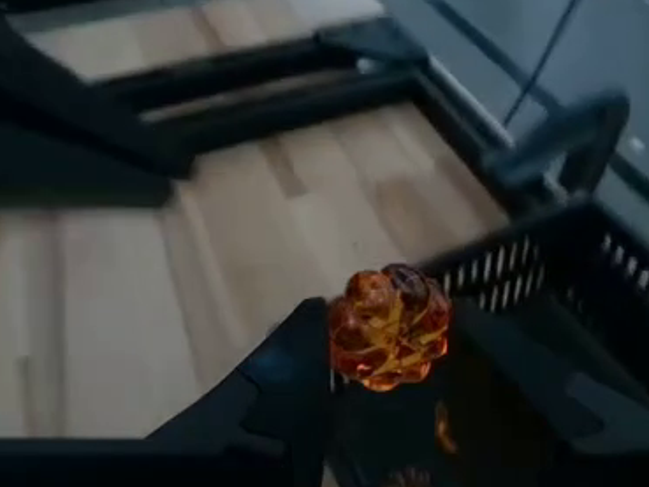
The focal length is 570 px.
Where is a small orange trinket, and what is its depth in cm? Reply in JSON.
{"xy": [391, 327], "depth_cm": 10.0}
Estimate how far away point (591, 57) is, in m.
1.902
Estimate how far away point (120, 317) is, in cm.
26.8
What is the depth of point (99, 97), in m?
0.119
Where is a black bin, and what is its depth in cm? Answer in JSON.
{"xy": [639, 319], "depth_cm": 23.9}
